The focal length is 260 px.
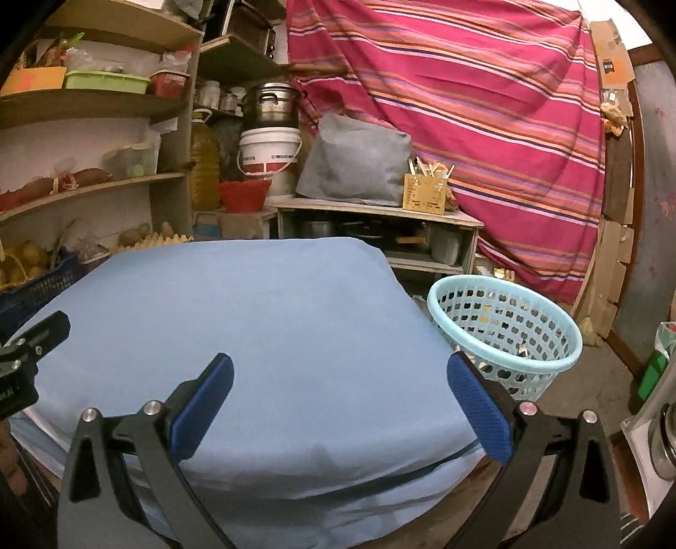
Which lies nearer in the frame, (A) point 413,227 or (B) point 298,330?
(B) point 298,330

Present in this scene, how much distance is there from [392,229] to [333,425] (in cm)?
90.3

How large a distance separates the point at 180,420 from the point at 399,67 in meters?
1.38

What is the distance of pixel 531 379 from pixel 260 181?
996 millimetres

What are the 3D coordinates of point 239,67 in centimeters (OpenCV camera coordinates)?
(-49.0, -103.4, 89.2)

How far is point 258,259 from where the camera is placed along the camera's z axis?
0.50m

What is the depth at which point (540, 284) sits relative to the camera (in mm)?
1129

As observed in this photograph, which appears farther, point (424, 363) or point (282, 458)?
point (424, 363)

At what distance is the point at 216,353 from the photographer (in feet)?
0.79

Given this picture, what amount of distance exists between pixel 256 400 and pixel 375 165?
2.873ft

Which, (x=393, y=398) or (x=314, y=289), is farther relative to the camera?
(x=314, y=289)

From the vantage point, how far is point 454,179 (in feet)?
3.41

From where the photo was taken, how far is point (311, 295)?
0.37 m

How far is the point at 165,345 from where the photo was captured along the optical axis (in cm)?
24.0

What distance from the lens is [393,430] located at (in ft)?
0.54

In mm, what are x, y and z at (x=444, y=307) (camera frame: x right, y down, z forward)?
(171, 48, 396)

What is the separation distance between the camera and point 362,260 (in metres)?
0.52

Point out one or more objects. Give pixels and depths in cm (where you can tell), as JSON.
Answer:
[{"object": "pale turquoise perforated basket", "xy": [507, 334], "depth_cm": 39.6}, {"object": "low cabinet", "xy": [380, 220]}, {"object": "striped red cloth", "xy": [465, 106], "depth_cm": 91.6}]
